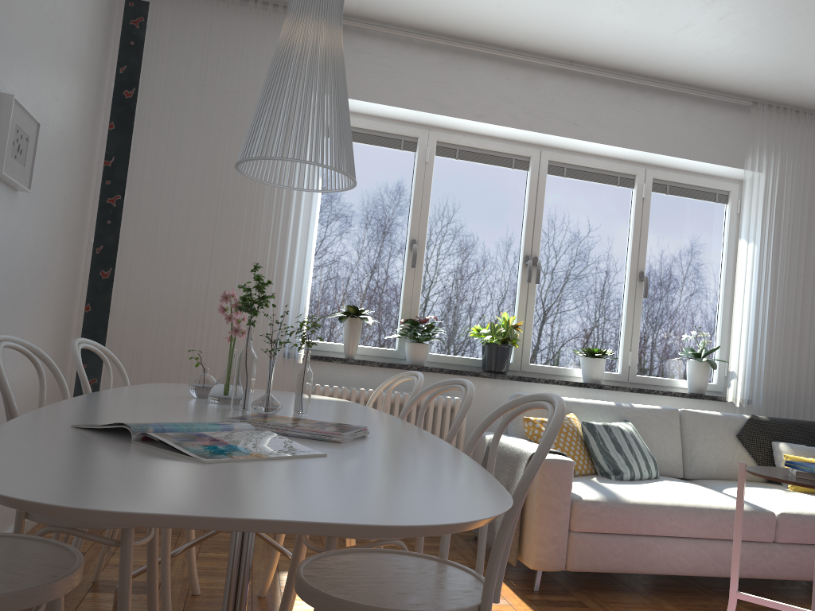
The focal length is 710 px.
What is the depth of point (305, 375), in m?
2.044
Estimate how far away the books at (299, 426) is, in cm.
159.7
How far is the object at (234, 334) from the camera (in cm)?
214.8
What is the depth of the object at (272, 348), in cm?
194.2
